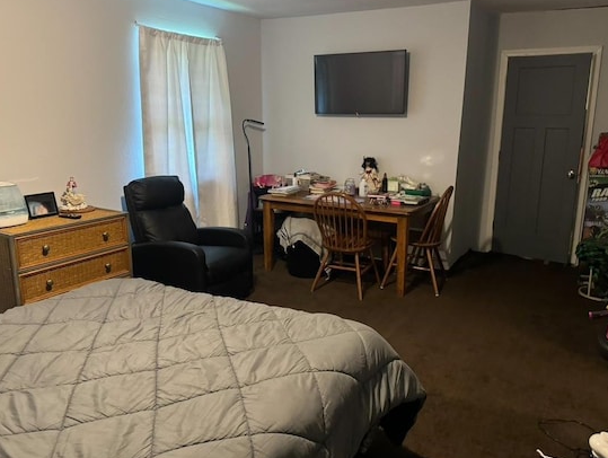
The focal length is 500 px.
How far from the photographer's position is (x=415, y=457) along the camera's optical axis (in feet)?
7.26

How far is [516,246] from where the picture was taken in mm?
5292

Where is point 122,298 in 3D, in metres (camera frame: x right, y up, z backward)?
(-0.81, -0.31, -2.26)

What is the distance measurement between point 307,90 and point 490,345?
3172 mm

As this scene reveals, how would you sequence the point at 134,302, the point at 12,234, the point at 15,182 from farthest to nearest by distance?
the point at 15,182
the point at 12,234
the point at 134,302

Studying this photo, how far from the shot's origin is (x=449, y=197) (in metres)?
4.27

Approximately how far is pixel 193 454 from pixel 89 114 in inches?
121

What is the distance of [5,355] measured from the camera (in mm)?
1744

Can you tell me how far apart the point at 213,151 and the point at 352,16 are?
1.84 m

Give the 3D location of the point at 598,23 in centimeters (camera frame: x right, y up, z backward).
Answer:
(266, 186, -452)

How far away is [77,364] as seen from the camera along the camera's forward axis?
169 centimetres

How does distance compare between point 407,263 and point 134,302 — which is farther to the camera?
point 407,263

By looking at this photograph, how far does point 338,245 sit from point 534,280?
1.86 m

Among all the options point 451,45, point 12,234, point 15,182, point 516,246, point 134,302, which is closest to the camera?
point 134,302

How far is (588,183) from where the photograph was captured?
4.73 m

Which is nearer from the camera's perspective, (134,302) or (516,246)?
(134,302)

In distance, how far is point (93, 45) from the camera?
12.0 feet

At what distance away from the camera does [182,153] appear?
441 centimetres

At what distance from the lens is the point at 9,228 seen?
2878mm

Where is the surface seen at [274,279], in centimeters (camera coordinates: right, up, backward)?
(-27, -46, -461)

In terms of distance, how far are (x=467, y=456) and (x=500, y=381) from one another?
75 centimetres

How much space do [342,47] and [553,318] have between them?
3.11m

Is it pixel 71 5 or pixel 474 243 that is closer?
pixel 71 5
